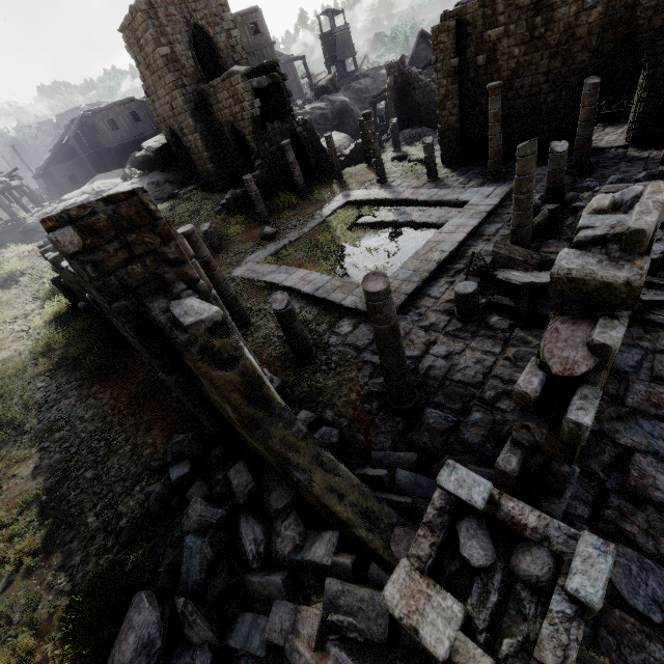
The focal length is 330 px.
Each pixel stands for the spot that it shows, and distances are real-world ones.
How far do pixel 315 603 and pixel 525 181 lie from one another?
10.9 m

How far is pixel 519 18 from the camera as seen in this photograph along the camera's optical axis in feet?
47.6

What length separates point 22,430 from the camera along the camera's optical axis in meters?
10.1

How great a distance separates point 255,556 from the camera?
16.6ft

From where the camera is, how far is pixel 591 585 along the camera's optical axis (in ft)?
7.95

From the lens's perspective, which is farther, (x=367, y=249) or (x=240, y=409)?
(x=367, y=249)

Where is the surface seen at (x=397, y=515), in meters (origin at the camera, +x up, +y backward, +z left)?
(-2.79, -5.07, -1.01)

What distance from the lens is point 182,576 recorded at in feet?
17.8

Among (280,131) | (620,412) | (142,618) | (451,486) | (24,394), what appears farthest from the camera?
(280,131)

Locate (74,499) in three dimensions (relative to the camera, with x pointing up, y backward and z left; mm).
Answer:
(-3868, -7664, 5952)

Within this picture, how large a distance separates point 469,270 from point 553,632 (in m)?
9.21

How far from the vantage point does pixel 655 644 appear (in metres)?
3.94

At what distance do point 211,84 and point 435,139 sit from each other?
16521 mm

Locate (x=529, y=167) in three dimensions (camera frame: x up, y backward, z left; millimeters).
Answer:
(4516, -9117, -5428)

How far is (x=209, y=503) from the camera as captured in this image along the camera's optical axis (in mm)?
5758

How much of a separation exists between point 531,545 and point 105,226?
19.3ft

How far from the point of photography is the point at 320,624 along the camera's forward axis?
414cm

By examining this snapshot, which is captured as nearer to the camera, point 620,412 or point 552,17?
point 620,412

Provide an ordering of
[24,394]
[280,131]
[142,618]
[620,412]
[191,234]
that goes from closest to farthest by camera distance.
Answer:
[142,618], [620,412], [191,234], [24,394], [280,131]

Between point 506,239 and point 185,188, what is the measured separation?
24.5 m

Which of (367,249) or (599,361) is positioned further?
(367,249)

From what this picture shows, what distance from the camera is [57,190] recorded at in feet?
109

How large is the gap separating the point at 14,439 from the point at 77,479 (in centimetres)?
349
